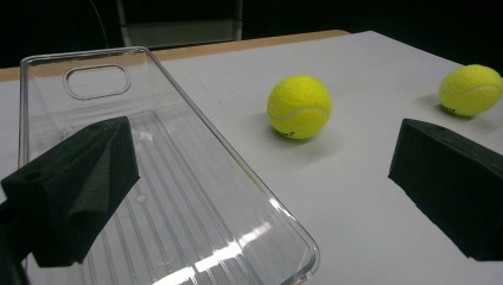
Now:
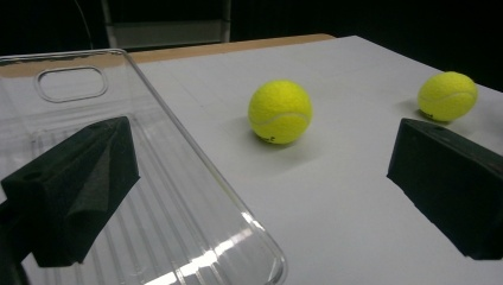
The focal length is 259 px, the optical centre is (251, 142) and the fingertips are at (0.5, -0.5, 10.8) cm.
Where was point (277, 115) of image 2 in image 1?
[297, 110]
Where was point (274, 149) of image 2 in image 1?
[293, 144]
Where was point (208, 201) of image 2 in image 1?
[233, 193]
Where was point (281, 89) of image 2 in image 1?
[301, 84]
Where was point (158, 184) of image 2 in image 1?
[181, 178]
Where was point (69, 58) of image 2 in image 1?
[95, 57]
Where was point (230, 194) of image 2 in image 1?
[259, 185]
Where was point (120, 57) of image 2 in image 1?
[142, 55]
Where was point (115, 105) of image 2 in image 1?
[137, 101]
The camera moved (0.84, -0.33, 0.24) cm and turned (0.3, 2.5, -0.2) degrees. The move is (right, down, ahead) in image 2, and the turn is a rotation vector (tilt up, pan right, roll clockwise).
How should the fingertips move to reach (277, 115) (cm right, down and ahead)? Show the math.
Match in image 1: (297, 110)
Lens distortion: small
Corrected for the turn = (297, 110) rotated by (-0.3, -2.5, 0.2) degrees = (286, 112)
Parallax in x = 286 - 277 = 9 px, too small to triangulate
Estimated depth ≈ 24.6 cm
Right of the camera = (x - centre x) · depth / focal length = (277 - 251) · 24.6 / 259 = 2.5 cm
Down from the camera = (y - centre y) · depth / focal length = (115 - 142) · 24.6 / 259 = -2.6 cm
Offset = (right, down, depth) - fingertips = (2.5, -2.6, 24.6) - (0.5, -0.5, 10.8) = (2.0, -2.1, 13.8) cm
If I closed now, would that point be between the fingertips? no
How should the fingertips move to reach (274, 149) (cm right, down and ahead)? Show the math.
Match in image 1: (293, 144)
Lens distortion: small
Corrected for the turn = (293, 144) rotated by (-0.3, -2.5, 0.2) degrees = (281, 145)
Parallax in x = 281 - 274 = 7 px, too small to triangulate
Estimated depth ≈ 27.6 cm
Right of the camera = (x - centre x) · depth / focal length = (274 - 251) · 27.6 / 259 = 2.5 cm
Down from the camera = (y - centre y) · depth / focal length = (149 - 142) · 27.6 / 259 = 0.7 cm
Offset = (right, down, depth) - fingertips = (2.5, 0.7, 27.6) - (0.5, -0.5, 10.8) = (2.0, 1.2, 16.8) cm
If I closed now, would that point be between the fingertips? no
